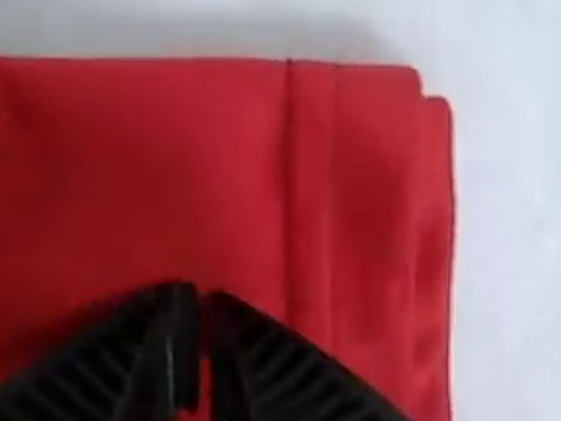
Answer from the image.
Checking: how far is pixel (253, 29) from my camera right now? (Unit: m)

0.124m from the camera.

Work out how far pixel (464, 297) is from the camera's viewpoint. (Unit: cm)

I'd say 14.4cm.

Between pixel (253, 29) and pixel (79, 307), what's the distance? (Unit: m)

I'd say 0.048m.

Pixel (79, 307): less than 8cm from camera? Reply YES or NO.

NO.

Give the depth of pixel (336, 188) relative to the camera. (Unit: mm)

Roughly 126mm from the viewpoint.

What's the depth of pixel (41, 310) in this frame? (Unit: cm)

Roughly 12.7cm.

